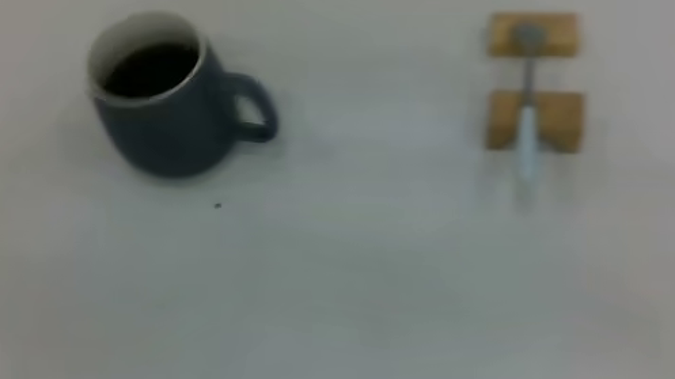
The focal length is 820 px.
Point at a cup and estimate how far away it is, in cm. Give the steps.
Pixel: (163, 95)
Endpoints: (138, 14), (214, 166)
Span in the image = √((214 - 138)² + (166 - 14)²) = 170 px
Real span ≈ 11.1 cm
Depth = focal length · real span / span in the image = 820 · 11.1 / 170 = 53.5 cm
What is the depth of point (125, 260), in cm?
55.8
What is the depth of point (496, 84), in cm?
58.1
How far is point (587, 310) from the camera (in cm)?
49.7
